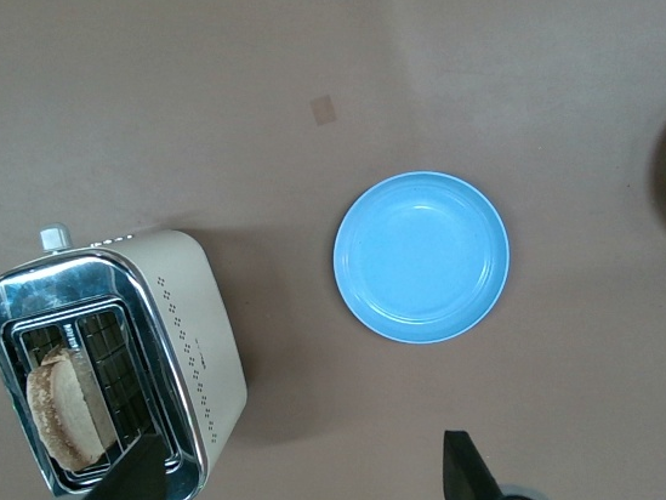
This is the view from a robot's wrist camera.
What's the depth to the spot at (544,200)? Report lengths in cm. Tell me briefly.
Around 54.3 centimetres.

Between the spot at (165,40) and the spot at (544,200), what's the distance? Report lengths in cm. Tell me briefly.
The distance is about 47.1 centimetres.

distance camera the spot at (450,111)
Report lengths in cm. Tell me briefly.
Somewhere near 53.4 centimetres.

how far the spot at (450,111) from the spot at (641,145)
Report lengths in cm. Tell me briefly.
Approximately 22.0 centimetres.

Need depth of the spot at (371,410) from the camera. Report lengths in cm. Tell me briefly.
It's about 58.9 centimetres away.

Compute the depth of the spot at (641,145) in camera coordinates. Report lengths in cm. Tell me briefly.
Approximately 52.9 centimetres.

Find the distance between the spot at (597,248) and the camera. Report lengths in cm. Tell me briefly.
54.7 centimetres or so.

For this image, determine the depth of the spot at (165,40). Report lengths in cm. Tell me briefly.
Roughly 53.9 centimetres from the viewpoint.

